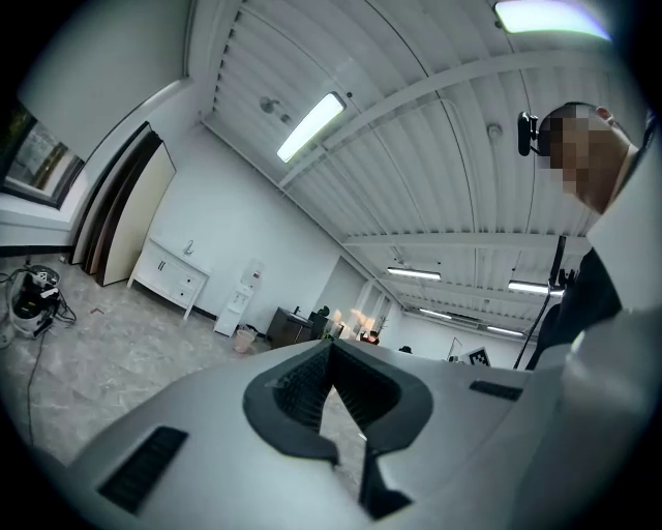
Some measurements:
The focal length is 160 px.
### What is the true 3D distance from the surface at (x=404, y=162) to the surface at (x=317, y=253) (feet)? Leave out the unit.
8.4

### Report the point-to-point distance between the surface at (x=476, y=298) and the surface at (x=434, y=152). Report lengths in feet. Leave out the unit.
12.8

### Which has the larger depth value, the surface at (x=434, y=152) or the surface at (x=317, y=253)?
surface at (x=317, y=253)

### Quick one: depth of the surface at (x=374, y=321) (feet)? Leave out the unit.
16.7

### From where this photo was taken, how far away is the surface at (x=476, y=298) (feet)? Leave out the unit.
10.5

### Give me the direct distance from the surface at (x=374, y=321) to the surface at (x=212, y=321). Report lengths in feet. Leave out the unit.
15.2

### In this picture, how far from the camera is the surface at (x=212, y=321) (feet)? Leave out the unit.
7.4

